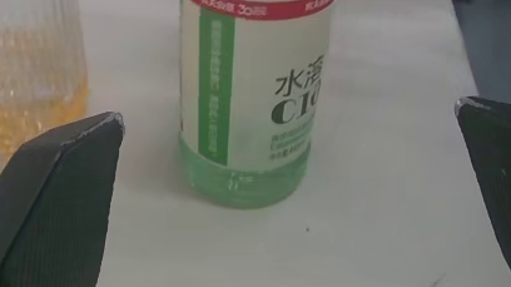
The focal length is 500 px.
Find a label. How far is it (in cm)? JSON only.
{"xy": [252, 54], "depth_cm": 17.4}
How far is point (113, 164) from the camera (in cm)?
9.4
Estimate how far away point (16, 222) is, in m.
0.060
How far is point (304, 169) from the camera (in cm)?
22.5
